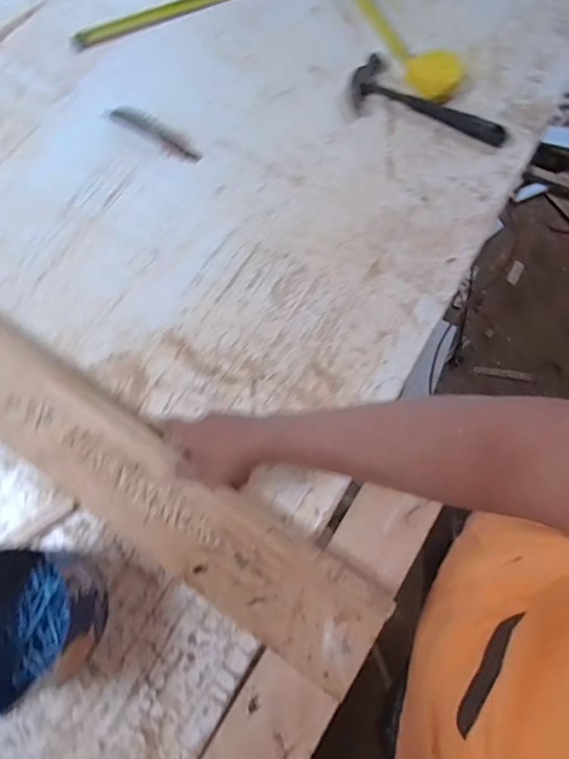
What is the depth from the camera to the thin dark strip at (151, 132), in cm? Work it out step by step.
Edges: (114, 108), (201, 157)
Real size across the line of sight ≈ 14.7 cm
Size in pixels = sqrt((201 - 114)^2 + (157 - 108)^2) = 100 px
Focal length ≈ 520 px
Depth = focal length * real size / size in pixels = 520 * 14.7 / 100 = 76.4 cm
